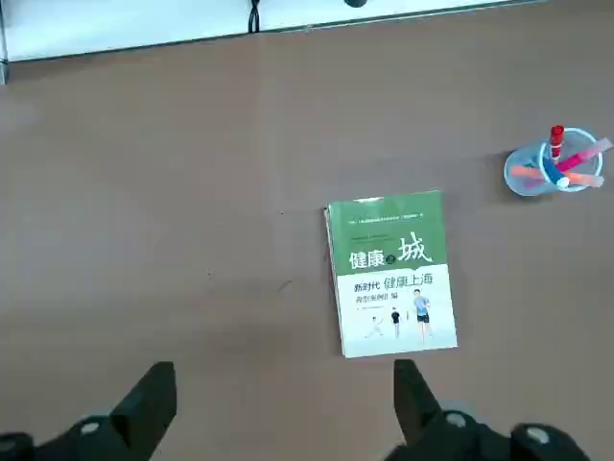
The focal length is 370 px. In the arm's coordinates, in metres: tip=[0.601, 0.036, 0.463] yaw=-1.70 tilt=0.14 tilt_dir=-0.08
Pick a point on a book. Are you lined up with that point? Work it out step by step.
Book: at (387, 240)
Spot straight below the gripper: (306, 273)
Offset right in the picture: about 0.125 m
Offset up in the picture: about 0.053 m
Picture right, in the arm's axes = (cos(yaw), sin(yaw)) = (cos(-1.70), sin(-1.70)) = (-0.129, -0.992)
Picture up, in the arm's axes = (-sin(yaw), cos(yaw)) = (0.992, -0.129)
Move = offset right * picture right + offset up * picture up = 0.125 * (-0.129, -0.992) + 0.053 * (0.992, -0.129) = (0.036, -0.131) m
New position = tip + move = (0.601, 0.036) + (0.036, -0.131) = (0.637, -0.095) m
Distance to move = sqrt(0.036^2 + (-0.131)^2) = 0.136 m
Lined up (within 0.02 m)? 0.136 >= 0.02, so no
